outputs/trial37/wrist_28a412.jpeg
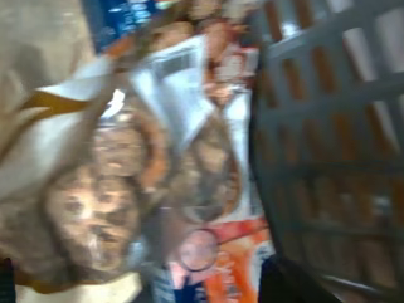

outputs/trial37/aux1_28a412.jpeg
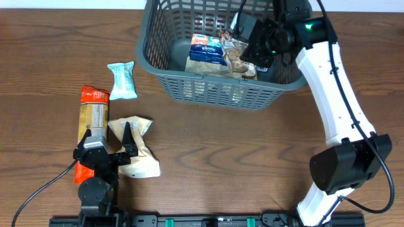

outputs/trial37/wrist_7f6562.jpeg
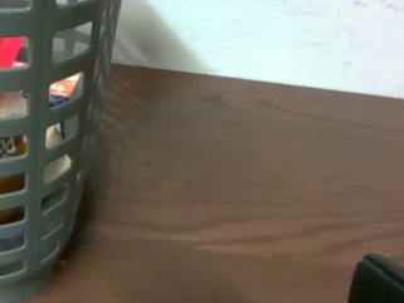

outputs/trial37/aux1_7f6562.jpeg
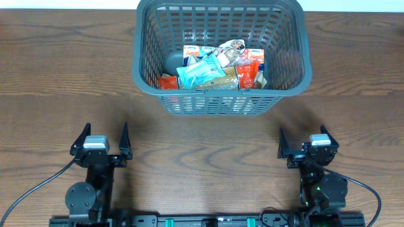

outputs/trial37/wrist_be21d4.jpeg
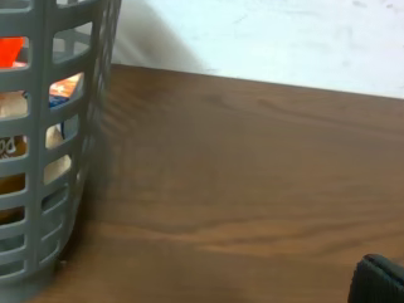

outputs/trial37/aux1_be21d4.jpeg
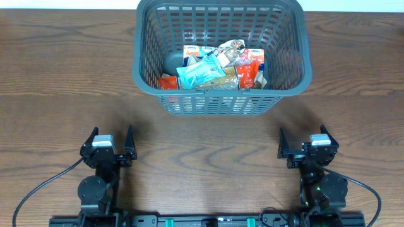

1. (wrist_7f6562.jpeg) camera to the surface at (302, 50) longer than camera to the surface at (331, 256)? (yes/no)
Yes.
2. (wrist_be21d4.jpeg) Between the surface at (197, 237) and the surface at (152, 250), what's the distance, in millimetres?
41
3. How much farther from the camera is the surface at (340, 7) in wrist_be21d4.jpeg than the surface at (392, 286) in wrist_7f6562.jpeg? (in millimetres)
497
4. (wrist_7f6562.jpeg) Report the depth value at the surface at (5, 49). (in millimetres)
250
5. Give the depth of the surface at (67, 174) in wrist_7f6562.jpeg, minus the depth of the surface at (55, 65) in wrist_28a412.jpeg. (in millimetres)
-64
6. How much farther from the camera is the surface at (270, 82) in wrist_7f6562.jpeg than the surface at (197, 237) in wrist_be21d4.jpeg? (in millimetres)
298
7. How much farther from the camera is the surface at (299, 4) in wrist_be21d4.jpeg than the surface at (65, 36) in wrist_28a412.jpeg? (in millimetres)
298
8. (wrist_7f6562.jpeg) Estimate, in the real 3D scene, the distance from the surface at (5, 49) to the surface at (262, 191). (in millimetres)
268
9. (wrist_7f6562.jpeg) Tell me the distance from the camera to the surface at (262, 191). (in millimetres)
412
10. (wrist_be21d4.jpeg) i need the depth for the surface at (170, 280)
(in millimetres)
302
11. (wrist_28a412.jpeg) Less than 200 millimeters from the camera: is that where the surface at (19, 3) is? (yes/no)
No.
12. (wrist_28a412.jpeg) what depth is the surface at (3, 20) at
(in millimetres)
261
